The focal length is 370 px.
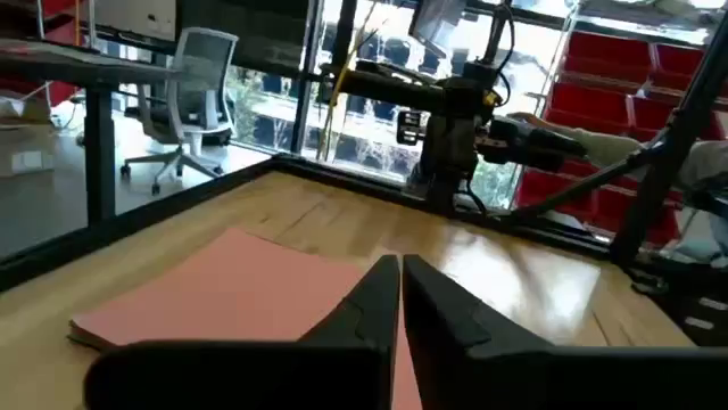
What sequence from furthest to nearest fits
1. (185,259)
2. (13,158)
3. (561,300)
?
(13,158)
(561,300)
(185,259)

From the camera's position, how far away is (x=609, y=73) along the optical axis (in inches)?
100.53

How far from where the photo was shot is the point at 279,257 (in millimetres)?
443

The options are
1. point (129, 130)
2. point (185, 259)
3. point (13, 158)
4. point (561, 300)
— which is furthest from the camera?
point (129, 130)

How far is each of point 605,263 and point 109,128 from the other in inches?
67.82

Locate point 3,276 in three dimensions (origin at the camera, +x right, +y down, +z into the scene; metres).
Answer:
(-0.318, 0.058, 0.319)

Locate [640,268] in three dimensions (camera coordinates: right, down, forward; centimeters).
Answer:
(52.2, 11.2, 69.4)

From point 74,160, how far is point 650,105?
4.107 meters

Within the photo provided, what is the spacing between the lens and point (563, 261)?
646 millimetres

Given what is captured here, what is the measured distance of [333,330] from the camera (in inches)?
2.49

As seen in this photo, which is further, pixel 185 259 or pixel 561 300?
pixel 561 300

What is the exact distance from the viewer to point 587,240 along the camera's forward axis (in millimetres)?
732

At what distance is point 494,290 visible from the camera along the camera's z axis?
498 mm

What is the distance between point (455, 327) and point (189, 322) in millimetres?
316

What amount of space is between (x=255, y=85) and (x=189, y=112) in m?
0.875

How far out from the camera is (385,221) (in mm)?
631

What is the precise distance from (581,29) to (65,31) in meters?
3.456

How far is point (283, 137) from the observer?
3148mm

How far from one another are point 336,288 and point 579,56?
2.917 metres

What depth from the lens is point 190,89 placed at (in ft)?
7.543

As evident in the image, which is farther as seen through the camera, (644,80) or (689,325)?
(644,80)

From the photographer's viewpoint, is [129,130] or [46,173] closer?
[46,173]

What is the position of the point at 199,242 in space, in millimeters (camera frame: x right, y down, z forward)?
(-204, 40, 446)
